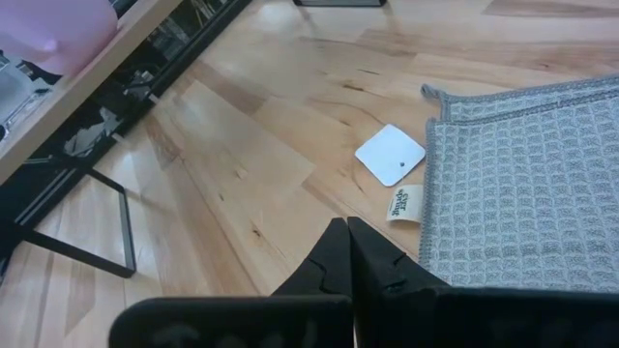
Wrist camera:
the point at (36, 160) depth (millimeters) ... 588
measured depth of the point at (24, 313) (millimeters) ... 422
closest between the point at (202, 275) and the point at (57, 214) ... point at (202, 275)
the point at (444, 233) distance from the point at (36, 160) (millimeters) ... 729
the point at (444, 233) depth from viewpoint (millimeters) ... 162
